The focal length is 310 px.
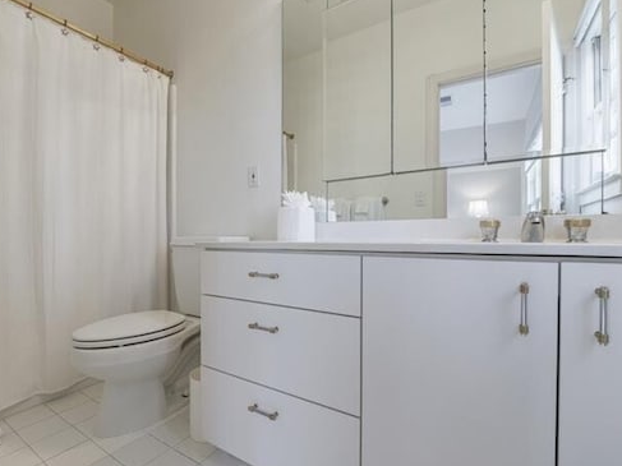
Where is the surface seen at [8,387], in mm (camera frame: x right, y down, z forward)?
(-1318, 668, 1285)

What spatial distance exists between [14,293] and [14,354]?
0.27 m

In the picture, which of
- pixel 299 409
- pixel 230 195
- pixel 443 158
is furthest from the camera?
pixel 230 195

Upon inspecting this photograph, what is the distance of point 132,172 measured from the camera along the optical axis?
169cm

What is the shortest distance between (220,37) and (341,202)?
114cm

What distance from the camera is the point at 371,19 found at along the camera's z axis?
4.19ft

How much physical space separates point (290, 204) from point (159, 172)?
1.02m

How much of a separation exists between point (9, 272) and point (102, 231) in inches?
16.2

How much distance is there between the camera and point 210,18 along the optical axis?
1635 millimetres

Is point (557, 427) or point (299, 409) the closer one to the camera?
point (557, 427)

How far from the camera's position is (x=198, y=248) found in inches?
60.2

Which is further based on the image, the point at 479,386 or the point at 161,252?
the point at 161,252

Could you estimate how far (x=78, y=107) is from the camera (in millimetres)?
1464

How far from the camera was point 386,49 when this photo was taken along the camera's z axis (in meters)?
1.25

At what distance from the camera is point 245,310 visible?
3.32 ft

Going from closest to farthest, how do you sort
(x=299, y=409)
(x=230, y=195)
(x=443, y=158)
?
(x=299, y=409)
(x=443, y=158)
(x=230, y=195)

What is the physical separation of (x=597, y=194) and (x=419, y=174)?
19.4 inches

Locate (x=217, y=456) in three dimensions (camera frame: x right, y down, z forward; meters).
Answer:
(-0.35, 0.82, 1.17)

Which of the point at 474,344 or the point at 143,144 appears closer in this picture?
the point at 474,344

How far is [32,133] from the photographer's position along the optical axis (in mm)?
1330

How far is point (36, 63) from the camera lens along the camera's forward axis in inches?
51.9

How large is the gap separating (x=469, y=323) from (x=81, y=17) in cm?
280

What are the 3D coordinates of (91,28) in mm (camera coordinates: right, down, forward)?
(-1534, -1424, 1984)
